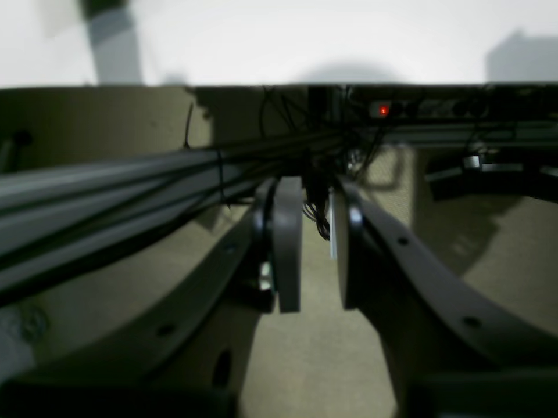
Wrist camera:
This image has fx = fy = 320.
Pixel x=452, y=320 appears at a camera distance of 5.4 cm.
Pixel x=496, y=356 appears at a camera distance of 4.6 cm.
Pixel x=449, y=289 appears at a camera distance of 6.2 cm.
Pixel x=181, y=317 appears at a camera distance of 6.3 cm.
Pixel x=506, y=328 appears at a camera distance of 5.1 cm.
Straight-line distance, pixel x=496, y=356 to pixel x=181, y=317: 5.5 cm.
